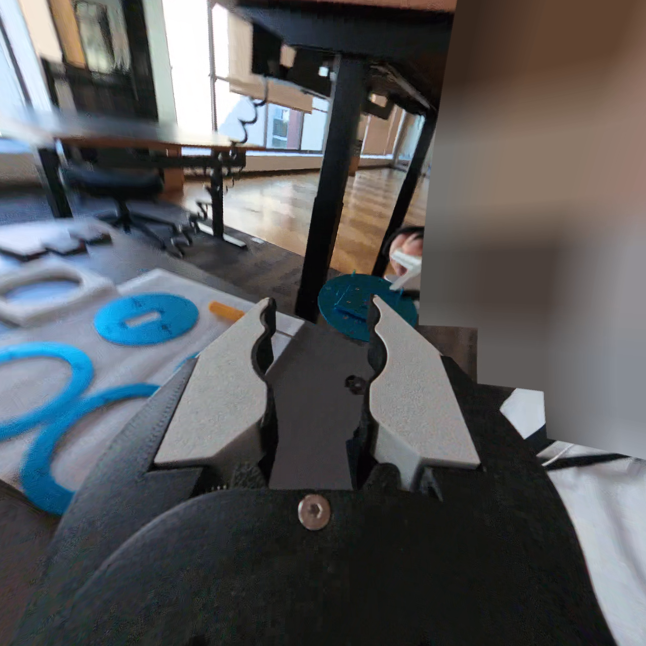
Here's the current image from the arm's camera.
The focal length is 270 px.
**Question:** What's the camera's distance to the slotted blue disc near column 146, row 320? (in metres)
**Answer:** Maybe 0.370 metres.

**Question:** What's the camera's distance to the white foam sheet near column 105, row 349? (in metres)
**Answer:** Maybe 0.317 metres.

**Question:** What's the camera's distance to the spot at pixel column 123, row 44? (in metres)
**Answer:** Maybe 2.433 metres.

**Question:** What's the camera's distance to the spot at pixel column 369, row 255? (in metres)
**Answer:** Maybe 2.730 metres.

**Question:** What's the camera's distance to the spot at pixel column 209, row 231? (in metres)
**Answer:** Maybe 2.378 metres.

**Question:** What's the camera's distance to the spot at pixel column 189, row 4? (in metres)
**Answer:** Maybe 3.147 metres.

